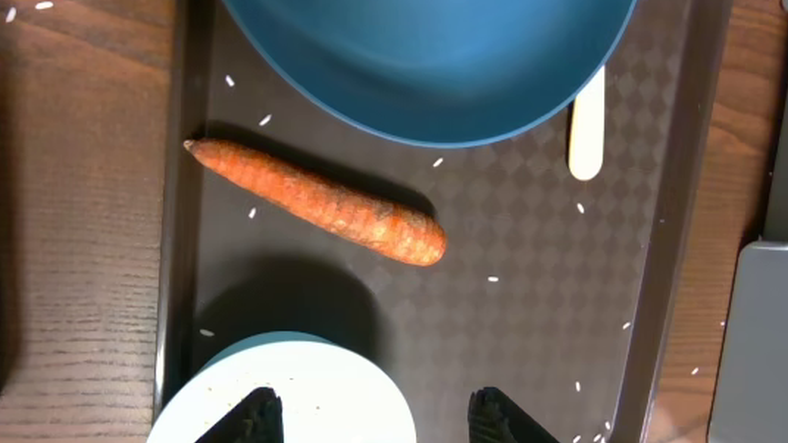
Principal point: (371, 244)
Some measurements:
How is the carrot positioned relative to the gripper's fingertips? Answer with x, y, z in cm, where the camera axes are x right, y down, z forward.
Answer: (-0.6, -4.7, 12.6)
